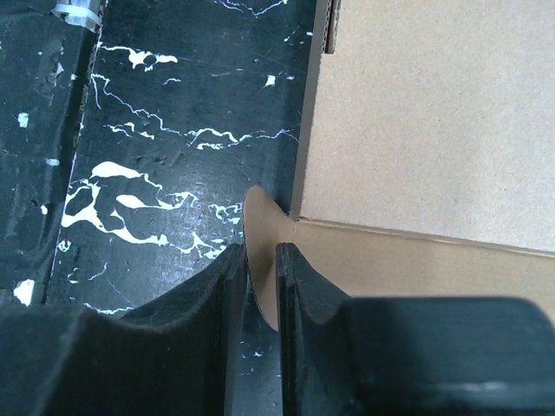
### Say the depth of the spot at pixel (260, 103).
Approximately 18.5 centimetres.

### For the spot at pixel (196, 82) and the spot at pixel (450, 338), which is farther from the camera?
The spot at pixel (196, 82).

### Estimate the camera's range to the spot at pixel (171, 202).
Approximately 18.3 centimetres.

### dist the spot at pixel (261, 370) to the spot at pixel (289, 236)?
Approximately 7.4 centimetres.

